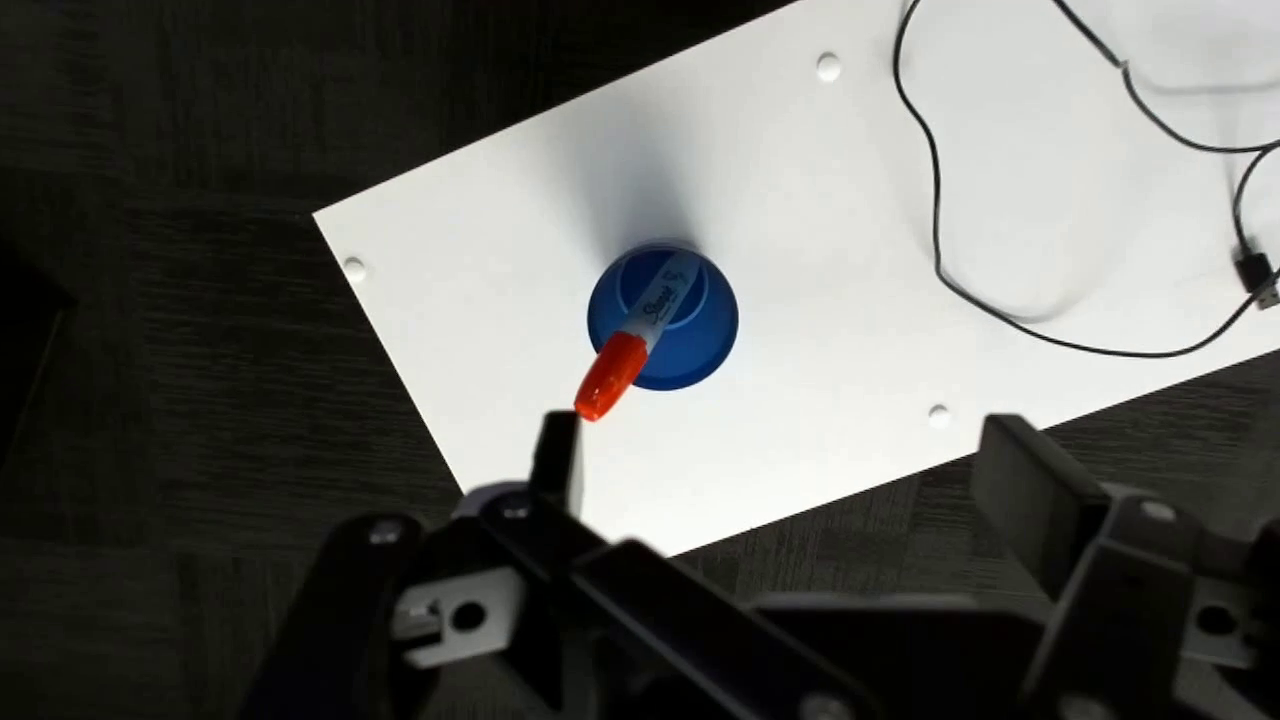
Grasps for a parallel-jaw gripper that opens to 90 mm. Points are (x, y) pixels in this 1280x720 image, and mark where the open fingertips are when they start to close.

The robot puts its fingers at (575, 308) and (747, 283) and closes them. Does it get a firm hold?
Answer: Yes

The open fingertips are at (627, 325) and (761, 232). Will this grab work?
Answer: No

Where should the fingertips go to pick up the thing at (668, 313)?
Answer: [[575, 316], [750, 311]]

